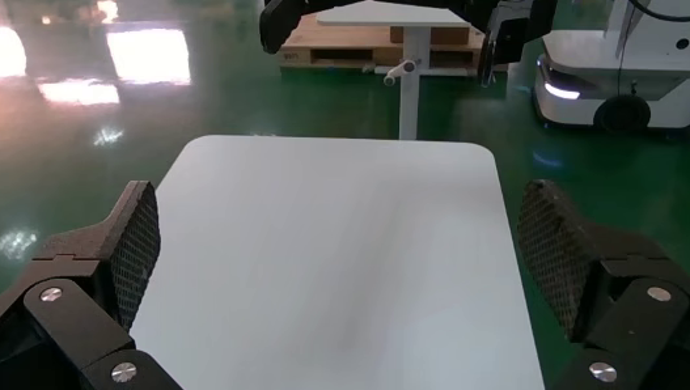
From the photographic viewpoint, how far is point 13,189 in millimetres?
2110

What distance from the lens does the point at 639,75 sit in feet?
7.574

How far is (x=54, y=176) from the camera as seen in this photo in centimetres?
219.1

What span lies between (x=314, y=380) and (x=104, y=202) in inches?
67.15

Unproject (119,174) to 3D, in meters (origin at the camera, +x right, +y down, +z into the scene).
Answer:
(-0.904, -0.081, 2.210)

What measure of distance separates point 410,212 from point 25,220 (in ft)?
5.480

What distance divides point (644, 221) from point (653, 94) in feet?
2.168

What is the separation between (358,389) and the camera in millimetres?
623

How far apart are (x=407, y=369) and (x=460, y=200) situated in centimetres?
33.1

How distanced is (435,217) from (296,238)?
8.35 inches

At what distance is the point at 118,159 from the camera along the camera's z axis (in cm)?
229.5

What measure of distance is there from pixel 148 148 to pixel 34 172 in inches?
18.25

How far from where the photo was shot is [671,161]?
88.95 inches

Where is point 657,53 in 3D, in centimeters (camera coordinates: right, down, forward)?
(120.1, -55.2, 227.8)

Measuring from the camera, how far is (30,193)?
82.51 inches

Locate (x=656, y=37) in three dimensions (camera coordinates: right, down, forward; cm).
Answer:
(118.1, -60.5, 224.6)

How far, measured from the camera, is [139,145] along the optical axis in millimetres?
2383

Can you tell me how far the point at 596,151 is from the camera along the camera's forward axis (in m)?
2.304
